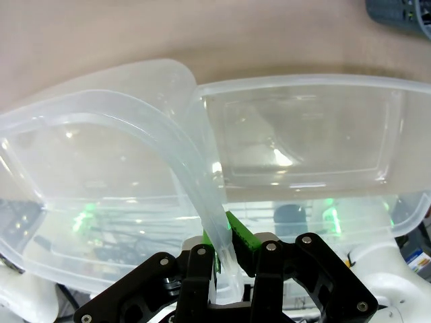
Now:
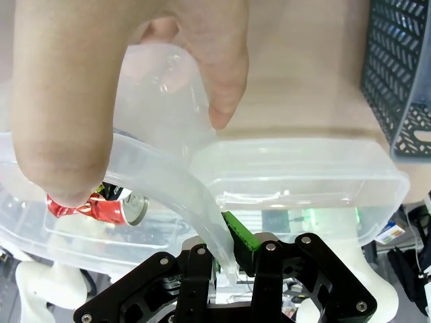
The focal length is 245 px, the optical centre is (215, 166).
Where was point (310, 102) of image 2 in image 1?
[315, 29]
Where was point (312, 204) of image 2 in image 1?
[338, 190]
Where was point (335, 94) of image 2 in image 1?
[341, 19]
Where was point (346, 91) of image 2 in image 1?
[353, 16]
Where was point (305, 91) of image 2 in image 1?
[306, 15]
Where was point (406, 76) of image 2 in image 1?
out of view
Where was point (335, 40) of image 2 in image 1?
out of view
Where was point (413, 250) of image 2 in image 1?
out of view
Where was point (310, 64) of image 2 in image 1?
out of view
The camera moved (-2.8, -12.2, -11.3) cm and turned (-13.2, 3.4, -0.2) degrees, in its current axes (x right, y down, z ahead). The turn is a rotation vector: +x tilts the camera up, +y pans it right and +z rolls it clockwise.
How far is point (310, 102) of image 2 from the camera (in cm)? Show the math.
Same point in image 1: (315, 29)
Lens distortion: too large to triangulate
Estimated depth ~ 31.6 cm
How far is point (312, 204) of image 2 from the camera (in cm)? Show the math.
Same point in image 1: (338, 190)
Lens distortion: too large to triangulate
Estimated depth ~ 47.7 cm
